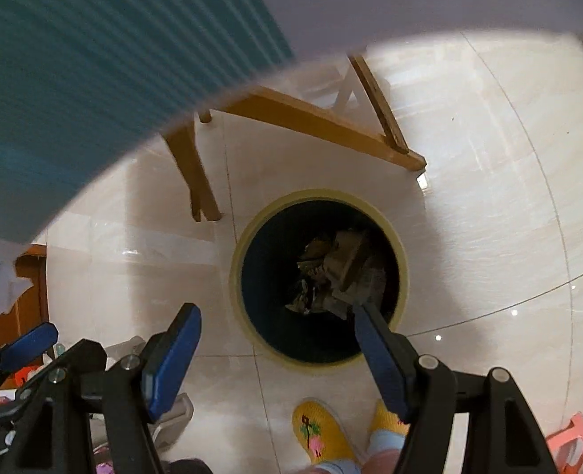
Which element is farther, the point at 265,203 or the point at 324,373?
the point at 265,203

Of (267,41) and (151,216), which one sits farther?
(151,216)

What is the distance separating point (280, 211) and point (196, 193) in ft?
0.673

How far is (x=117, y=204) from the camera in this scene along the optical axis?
908 mm

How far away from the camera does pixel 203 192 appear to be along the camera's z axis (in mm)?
486

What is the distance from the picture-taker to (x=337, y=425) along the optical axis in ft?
1.619

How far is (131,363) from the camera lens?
0.236 feet

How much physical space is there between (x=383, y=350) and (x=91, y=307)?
124.7 centimetres

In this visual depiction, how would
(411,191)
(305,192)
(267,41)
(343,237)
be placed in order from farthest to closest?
(411,191) > (343,237) > (305,192) > (267,41)

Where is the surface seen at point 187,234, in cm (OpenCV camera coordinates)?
(-29.8, -0.7, 74.2)

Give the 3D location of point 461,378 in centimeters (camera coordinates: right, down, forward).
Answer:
(6.0, 4.9, 7.2)

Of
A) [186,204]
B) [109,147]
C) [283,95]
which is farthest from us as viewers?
[186,204]

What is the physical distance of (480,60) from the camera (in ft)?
1.556

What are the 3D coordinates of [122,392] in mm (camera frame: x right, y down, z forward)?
(-49, 46, 58)

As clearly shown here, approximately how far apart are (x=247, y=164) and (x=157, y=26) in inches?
26.12

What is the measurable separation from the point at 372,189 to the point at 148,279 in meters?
0.713

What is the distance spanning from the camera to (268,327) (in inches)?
15.10

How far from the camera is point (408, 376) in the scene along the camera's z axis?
7.2 centimetres

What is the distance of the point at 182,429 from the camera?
0.661 metres

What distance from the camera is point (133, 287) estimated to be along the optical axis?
2.664ft

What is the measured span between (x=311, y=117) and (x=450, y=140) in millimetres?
395

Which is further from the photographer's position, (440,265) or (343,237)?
(440,265)

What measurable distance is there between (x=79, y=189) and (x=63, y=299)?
151.4 cm
